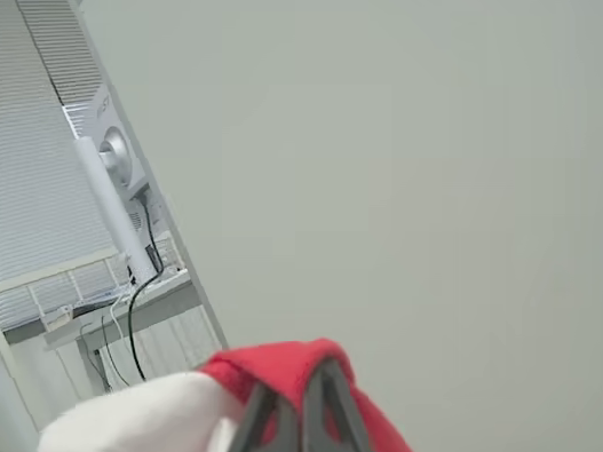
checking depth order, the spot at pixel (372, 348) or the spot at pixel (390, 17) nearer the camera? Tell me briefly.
The spot at pixel (390, 17) is closest.
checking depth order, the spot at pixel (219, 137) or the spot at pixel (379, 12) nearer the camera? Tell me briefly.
The spot at pixel (379, 12) is closest.
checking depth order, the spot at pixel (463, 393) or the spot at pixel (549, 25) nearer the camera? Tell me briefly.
The spot at pixel (549, 25) is closest.
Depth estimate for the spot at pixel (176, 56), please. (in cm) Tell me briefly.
88.2 centimetres or so.
